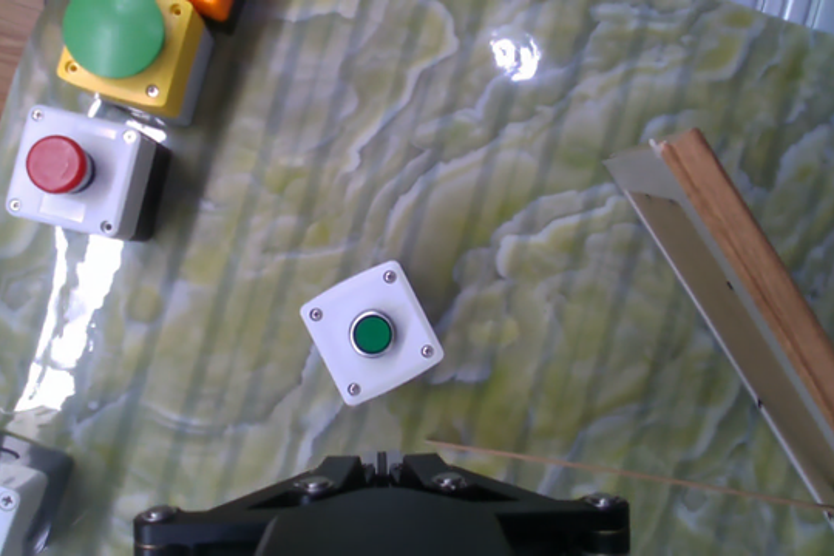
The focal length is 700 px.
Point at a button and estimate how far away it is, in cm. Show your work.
Location: (59, 162)
Edge pixels: (59, 136), (59, 193)
Size in pixels = 193 − 136 = 57 px
Physical size ≈ 3.4 cm
Distance from the camera = focal length × physical size ÷ size in pixels = 700 × 3.4 ÷ 57 = 41.8 cm
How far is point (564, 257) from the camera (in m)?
0.512
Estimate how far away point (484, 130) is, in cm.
51.1
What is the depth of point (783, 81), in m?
0.517
